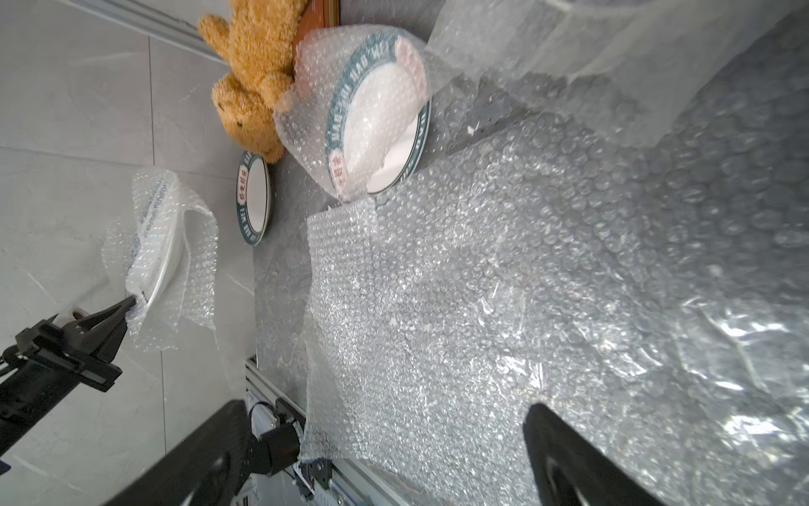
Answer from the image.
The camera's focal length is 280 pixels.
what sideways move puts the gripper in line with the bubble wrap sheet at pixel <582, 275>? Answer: Right: 128 millimeters.
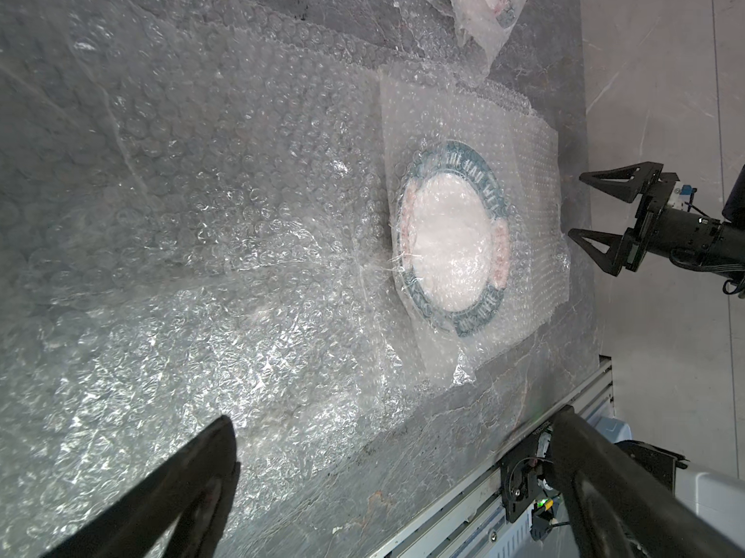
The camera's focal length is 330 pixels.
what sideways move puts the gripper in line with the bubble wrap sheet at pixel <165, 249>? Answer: Left: 126 millimeters.
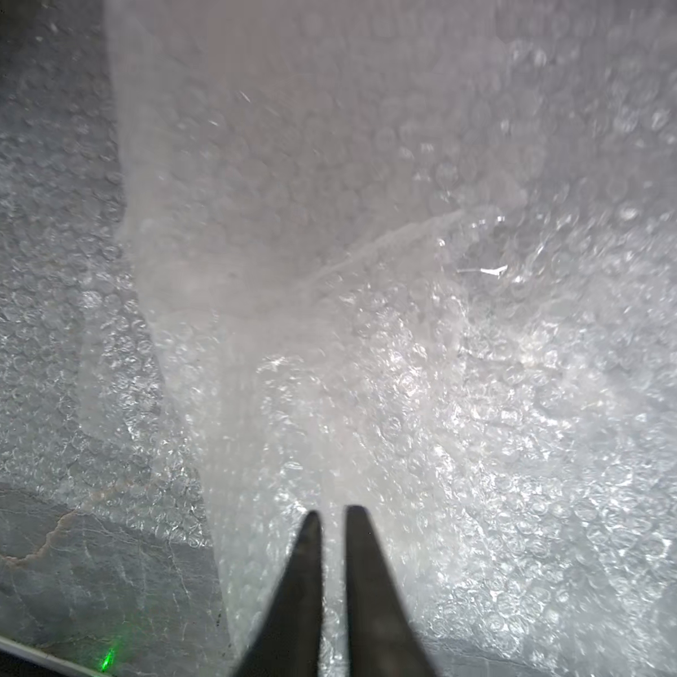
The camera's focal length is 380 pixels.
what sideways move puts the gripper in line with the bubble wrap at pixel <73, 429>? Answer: Left: 154 millimeters.
